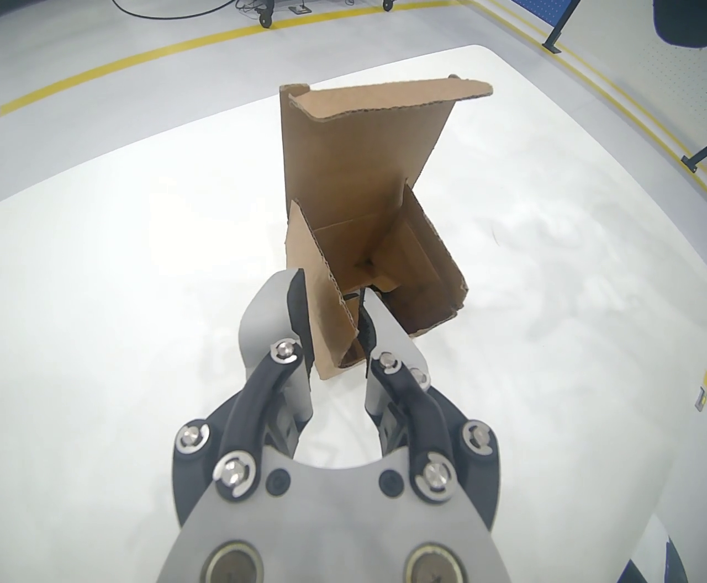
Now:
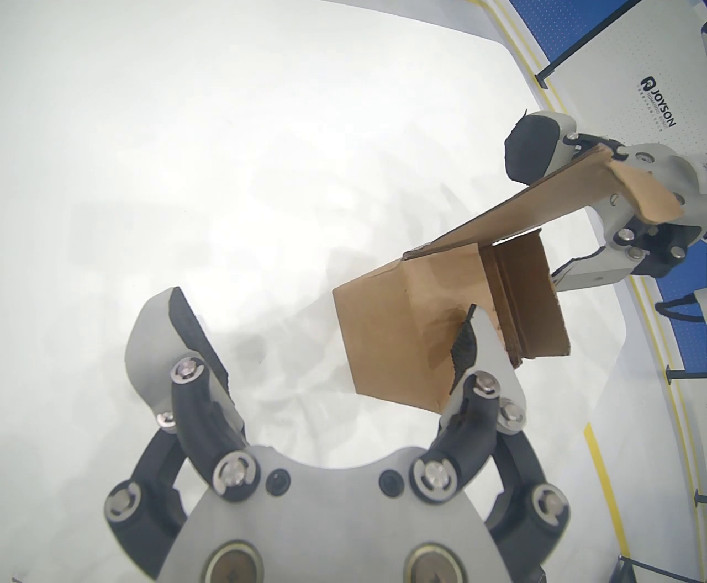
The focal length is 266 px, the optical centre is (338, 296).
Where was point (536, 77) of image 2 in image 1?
[544, 46]
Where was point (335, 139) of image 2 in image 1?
hidden
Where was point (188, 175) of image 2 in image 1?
[211, 273]
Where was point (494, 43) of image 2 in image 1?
[468, 48]
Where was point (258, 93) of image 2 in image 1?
[253, 190]
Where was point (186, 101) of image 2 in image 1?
[201, 216]
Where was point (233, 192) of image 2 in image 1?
[247, 275]
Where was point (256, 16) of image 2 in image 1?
[241, 128]
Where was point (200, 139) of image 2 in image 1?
[216, 242]
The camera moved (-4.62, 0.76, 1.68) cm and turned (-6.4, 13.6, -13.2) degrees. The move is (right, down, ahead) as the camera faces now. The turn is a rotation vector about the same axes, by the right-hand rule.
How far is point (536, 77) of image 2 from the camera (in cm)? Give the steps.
Same point in image 1: (544, 46)
Lens distortion: too large to triangulate
Estimated depth ≈ 212.4 cm
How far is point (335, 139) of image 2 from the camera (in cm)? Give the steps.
Same point in image 1: hidden, so can't triangulate
Estimated depth ≈ 22.8 cm
